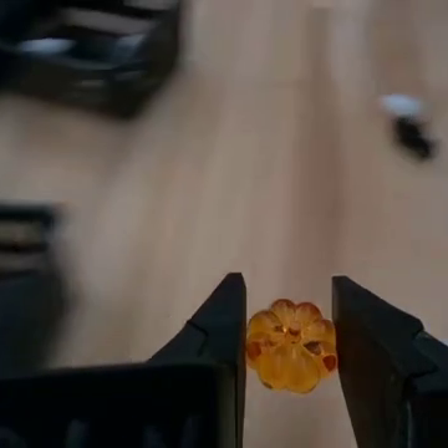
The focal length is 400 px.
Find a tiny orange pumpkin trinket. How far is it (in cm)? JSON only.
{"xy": [291, 355], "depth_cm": 9.6}
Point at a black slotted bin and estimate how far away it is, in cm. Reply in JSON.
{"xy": [103, 76], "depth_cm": 24.8}
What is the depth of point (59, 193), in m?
0.25
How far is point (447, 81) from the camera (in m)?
0.30
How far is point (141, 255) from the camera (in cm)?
22.1
